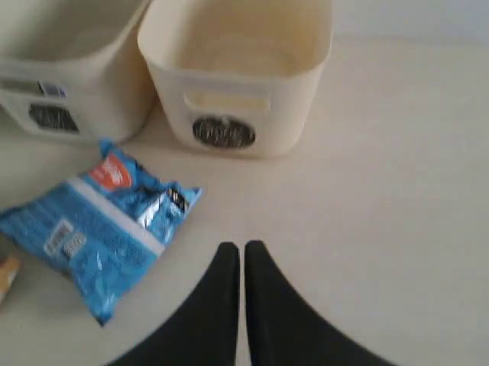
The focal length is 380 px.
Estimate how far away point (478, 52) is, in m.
0.552
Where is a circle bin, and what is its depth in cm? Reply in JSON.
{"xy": [237, 65], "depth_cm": 52.8}
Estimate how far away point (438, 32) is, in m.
0.550
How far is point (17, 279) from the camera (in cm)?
36.3
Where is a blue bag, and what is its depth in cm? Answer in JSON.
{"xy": [104, 225], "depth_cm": 32.5}
